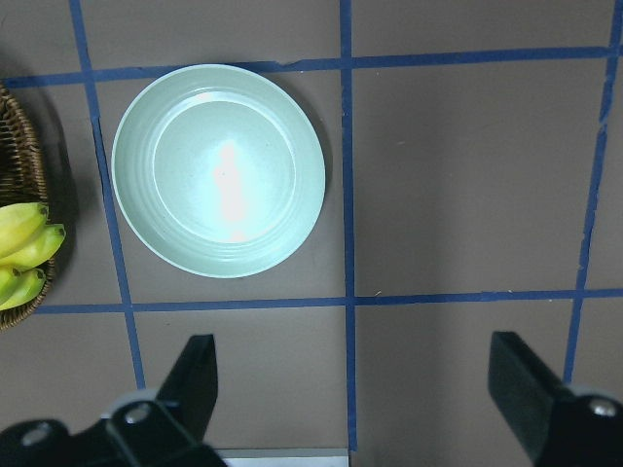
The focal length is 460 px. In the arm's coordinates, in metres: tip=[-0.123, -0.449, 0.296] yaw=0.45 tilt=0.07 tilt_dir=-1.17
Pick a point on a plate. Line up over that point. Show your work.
Plate: pixel (217, 167)
Where the gripper would land: (338, 188)
Gap right in the image ≈ -0.116 m
Gap up in the image ≈ 0.023 m
Image right, in the arm's axes = (cos(yaw), sin(yaw)) = (cos(0.45), sin(0.45)) = (0.900, 0.435)
Image up, in the arm's axes = (-sin(yaw), cos(yaw)) = (-0.435, 0.900)
Move = gap right × image right + gap up × image up = -0.116 × (0.900, 0.435) + 0.023 × (-0.435, 0.900) = (-0.114, -0.030) m
Goal = tip + move = (-0.123, -0.449) + (-0.114, -0.030) = (-0.237, -0.479) m
Length of the move = √((-0.114)² + (-0.030)²) = 0.118 m
Lined up before moving (within 0.02 m)? 0.118 ≥ 0.02, so no
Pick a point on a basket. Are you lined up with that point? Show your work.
Basket: pixel (22, 174)
Where the gripper would land: (338, 188)
Gap right in the image ≈ -0.302 m
Gap up in the image ≈ 0.020 m
Image right, in the arm's axes = (cos(yaw), sin(yaw)) = (cos(0.45), sin(0.45)) = (0.900, 0.435)
Image up, in the arm's axes = (-sin(yaw), cos(yaw)) = (-0.435, 0.900)
Move = gap right × image right + gap up × image up = -0.302 × (0.900, 0.435) + 0.020 × (-0.435, 0.900) = (-0.280, -0.113) m
Goal = tip + move = (-0.123, -0.449) + (-0.280, -0.113) = (-0.403, -0.562) m
Length of the move = √((-0.280)² + (-0.113)²) = 0.302 m
Lined up (within 0.02 m)? 0.302 ≥ 0.02, so no
